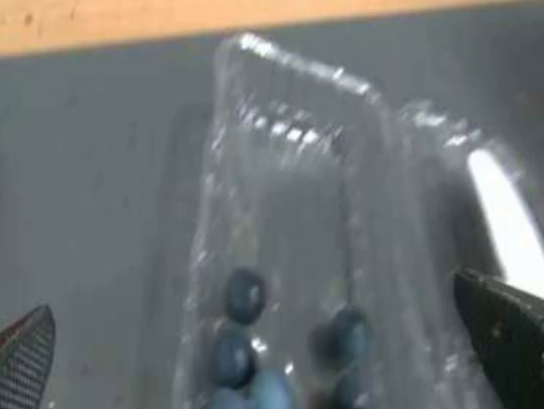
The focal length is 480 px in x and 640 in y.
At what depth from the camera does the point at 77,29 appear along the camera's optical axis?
1.056 ft

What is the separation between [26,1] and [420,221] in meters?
0.283

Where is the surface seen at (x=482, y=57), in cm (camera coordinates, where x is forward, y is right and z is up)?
(39.3, 15.6, 8.1)

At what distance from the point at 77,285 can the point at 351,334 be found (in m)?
0.130

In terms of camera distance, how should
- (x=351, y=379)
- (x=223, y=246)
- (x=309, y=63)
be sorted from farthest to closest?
(x=309, y=63) → (x=223, y=246) → (x=351, y=379)

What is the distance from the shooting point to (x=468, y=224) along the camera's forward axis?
0.295 metres

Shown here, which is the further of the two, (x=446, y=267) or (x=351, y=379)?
(x=446, y=267)

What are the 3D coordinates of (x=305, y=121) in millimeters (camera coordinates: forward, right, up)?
(315, 20, 39)

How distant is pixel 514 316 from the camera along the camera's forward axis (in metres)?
0.102

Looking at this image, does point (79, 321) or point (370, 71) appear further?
point (370, 71)

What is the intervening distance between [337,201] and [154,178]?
0.341 feet

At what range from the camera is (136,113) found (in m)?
0.289

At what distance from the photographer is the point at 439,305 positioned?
0.850ft

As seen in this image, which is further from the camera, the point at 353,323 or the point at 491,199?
the point at 491,199

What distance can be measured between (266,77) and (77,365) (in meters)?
0.193

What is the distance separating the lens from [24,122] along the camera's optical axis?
0.267 m

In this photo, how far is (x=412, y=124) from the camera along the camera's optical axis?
1.094 ft

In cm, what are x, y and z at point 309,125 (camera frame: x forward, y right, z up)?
(31.3, 2.2, 3.7)

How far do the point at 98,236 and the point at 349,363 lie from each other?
0.433 feet

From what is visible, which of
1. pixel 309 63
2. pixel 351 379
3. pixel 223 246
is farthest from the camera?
pixel 309 63

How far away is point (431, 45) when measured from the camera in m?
0.389

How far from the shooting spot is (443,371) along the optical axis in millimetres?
238

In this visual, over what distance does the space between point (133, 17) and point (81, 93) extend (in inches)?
2.86
